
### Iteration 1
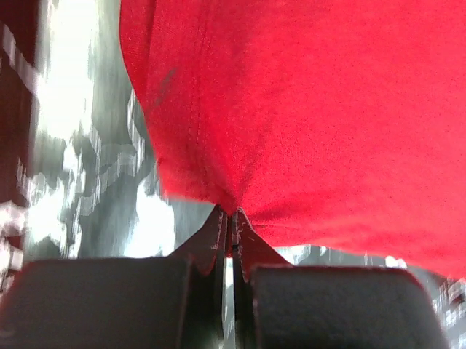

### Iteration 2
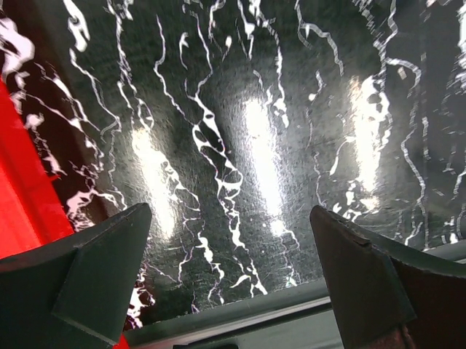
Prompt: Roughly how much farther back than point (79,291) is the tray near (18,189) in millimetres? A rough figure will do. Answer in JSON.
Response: {"value_mm": 102}

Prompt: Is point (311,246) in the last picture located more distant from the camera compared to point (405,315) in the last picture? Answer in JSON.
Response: {"value": true}

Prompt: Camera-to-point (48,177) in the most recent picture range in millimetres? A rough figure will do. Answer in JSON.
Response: {"value_mm": 251}

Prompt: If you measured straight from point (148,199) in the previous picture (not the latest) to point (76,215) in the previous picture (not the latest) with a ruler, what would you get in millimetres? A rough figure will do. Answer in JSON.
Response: {"value_mm": 40}

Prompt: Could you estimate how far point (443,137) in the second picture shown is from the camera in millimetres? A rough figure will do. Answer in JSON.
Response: {"value_mm": 290}

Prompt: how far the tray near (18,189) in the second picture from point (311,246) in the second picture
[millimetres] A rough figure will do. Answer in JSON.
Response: {"value_mm": 262}

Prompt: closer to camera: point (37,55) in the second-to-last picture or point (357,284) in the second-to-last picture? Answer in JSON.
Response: {"value": "point (357,284) in the second-to-last picture"}

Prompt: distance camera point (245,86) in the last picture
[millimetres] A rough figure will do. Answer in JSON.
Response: {"value_mm": 254}

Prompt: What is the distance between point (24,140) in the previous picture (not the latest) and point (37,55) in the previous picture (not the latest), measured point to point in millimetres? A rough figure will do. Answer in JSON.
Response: {"value_mm": 40}

